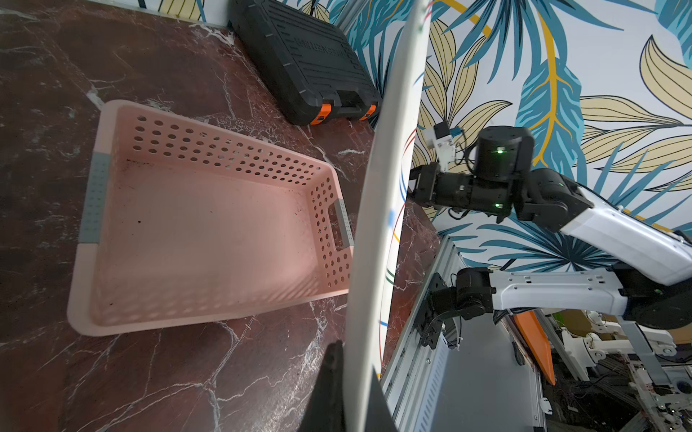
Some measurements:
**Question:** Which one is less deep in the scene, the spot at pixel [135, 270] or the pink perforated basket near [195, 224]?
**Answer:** The spot at pixel [135, 270]

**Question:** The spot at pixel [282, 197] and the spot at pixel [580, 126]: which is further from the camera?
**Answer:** The spot at pixel [580, 126]

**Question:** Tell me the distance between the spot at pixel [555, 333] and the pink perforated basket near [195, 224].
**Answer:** 151.8 centimeters

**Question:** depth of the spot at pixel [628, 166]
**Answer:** 55.9 centimeters

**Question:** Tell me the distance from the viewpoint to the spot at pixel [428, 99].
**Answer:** 73.3 centimeters

